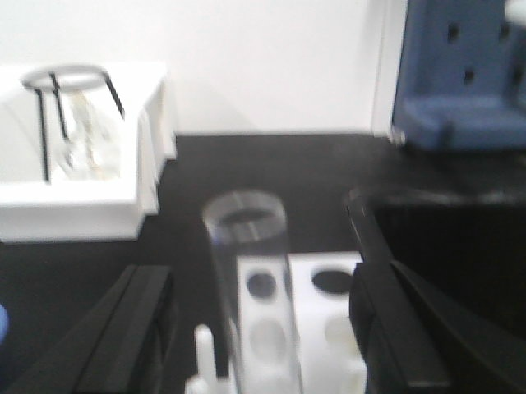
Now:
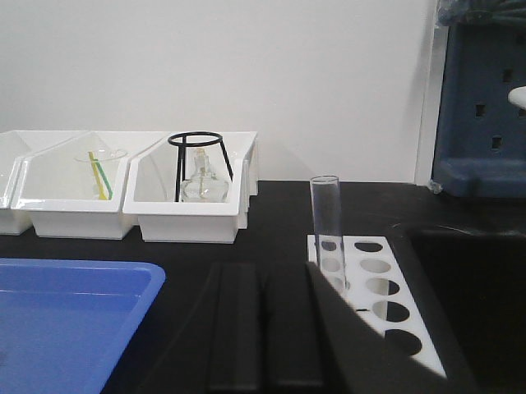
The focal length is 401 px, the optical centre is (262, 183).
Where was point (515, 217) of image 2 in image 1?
[495, 174]
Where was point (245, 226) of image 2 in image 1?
[155, 211]
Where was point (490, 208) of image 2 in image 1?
[464, 161]
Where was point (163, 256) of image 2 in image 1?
[27, 268]
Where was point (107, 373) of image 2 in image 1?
out of view
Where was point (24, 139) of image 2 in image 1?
out of view
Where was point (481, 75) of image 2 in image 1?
out of view
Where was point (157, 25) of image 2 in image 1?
out of view
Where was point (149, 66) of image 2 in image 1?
out of view
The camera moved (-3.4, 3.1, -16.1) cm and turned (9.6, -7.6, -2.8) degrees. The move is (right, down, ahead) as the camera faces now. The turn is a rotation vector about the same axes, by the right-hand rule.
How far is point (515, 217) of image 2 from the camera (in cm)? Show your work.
Match in image 1: (495, 174)
Lens distortion: small
Corrected for the turn = (495, 174) rotated by (-9.6, 7.6, 2.8) degrees = (575, 258)
Parallax in x = 575 - 515 = 60 px
Pixels from centre = 575 - 262 = 313 px
Depth = (focal length · move right - pixels from centre · move ahead) / parallax = (401 · (-3.4) - 313 · (-16.1)) / 60 = (-1363.4 - (-5039.3)) / 60 = 3675.9 / 60 = 61.3 cm
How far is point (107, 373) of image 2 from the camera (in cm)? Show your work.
Match in image 1: out of view, so can't triangulate
Depth by eye ≈ 30.0 cm
